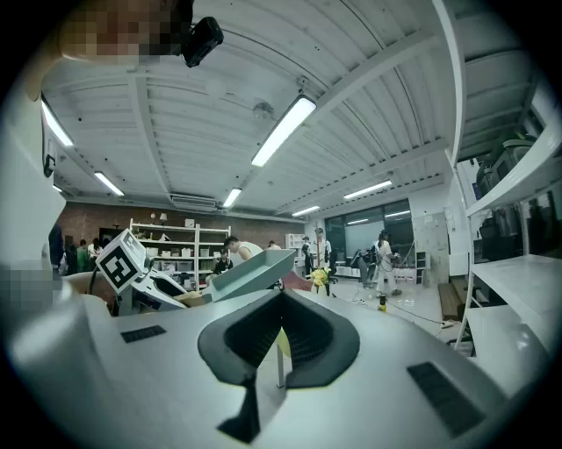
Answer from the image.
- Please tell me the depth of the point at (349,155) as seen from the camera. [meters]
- 2.195 meters
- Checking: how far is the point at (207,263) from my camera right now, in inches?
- 146.9 inches
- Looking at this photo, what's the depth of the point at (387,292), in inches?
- 102.8 inches
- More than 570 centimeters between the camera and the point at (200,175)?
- no
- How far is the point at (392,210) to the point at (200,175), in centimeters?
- 579.4 centimeters
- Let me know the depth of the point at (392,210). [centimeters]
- 378.2 centimeters
